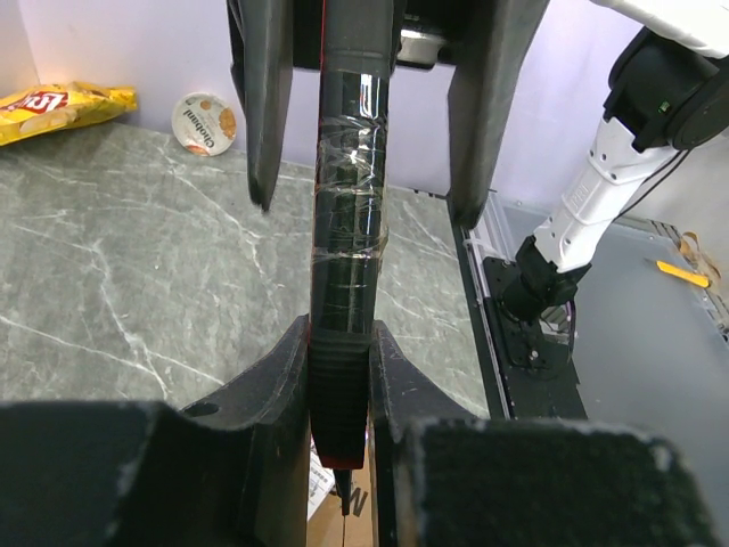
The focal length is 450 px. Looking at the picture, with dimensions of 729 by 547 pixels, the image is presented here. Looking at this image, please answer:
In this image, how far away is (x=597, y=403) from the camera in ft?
2.044

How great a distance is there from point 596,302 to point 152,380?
69.6 centimetres

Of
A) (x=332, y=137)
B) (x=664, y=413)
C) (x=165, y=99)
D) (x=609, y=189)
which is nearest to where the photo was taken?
(x=332, y=137)

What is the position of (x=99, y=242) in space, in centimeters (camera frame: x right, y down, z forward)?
(-32.5, -4.2, 54.6)

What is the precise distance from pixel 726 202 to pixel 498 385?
0.789m

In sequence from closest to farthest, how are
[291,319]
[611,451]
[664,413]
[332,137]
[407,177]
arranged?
1. [611,451]
2. [332,137]
3. [291,319]
4. [664,413]
5. [407,177]

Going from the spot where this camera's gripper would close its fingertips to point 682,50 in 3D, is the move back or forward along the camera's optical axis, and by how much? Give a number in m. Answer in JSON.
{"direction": "forward", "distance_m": 0.209}

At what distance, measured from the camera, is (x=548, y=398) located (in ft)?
1.969

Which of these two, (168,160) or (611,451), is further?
(168,160)

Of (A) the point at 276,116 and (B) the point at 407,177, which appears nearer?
(A) the point at 276,116

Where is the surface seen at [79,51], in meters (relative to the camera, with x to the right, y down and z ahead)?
(-0.418, -0.330, 0.649)

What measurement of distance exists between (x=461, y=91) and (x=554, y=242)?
47.1cm

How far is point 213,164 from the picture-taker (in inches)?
27.27

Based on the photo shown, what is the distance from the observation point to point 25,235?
521 mm

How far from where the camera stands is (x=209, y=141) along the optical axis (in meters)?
0.694

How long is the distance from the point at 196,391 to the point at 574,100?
2.392 ft

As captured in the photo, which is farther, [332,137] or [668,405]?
[668,405]

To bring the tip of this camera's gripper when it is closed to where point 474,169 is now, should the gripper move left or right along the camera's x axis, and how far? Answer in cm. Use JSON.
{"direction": "right", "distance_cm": 3.5}

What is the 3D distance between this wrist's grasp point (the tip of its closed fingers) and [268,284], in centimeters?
44.9

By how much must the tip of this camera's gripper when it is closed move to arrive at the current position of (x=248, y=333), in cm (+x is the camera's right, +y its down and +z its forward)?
(-13.0, 5.0, 38.1)

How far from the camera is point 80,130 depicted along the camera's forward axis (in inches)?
25.66

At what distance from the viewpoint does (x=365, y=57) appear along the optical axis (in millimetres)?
104

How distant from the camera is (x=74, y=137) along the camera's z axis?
2.102 ft

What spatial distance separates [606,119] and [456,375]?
34.2 cm

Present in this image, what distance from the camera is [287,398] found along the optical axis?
83 millimetres

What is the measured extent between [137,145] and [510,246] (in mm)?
633

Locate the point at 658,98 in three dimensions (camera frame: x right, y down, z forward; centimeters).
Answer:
(25.2, -15.1, 37.6)
